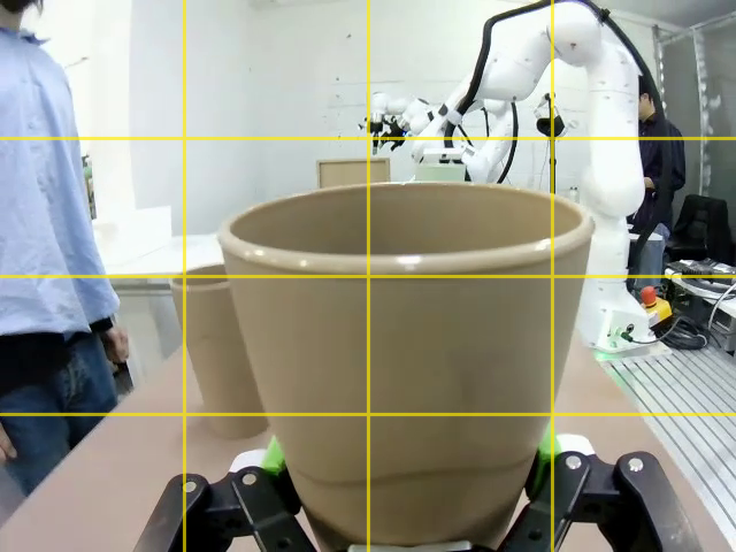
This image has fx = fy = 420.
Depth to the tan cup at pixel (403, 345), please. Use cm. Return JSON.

{"result_cm": 6.0}

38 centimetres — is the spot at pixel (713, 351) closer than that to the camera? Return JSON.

{"result": false}

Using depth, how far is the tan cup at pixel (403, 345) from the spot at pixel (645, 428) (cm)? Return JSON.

{"result_cm": 42.3}

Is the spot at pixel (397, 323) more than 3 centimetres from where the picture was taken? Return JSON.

{"result": true}

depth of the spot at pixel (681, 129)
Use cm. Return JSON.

{"result_cm": 288.3}

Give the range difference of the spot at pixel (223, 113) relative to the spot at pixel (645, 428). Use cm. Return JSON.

{"result_cm": 240.2}

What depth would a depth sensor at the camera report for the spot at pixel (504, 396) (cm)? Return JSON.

{"result_cm": 6.8}

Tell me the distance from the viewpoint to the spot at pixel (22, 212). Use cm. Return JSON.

{"result_cm": 44.4}

